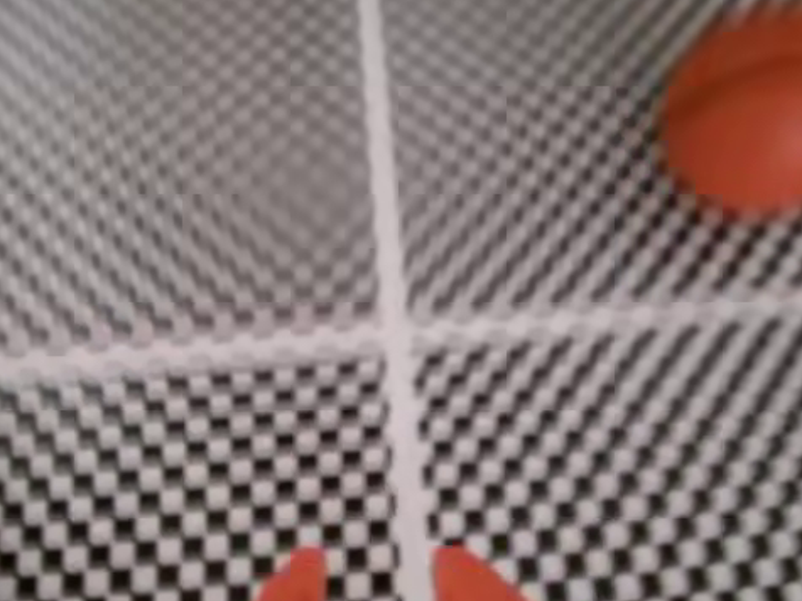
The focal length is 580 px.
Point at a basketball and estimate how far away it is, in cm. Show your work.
Pixel: (770, 115)
Opposite edges: (750, 12), (798, 204)
Apparent span = sqrt((798 - 750)**2 + (204 - 12)**2) = 198 px
True span ~ 6.0 cm
Distance from the camera = focal length * true span / apparent span = 580 * 6.0 / 198 = 17.6 cm
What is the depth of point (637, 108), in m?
0.220
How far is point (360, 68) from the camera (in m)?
0.223
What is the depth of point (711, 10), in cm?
23.7
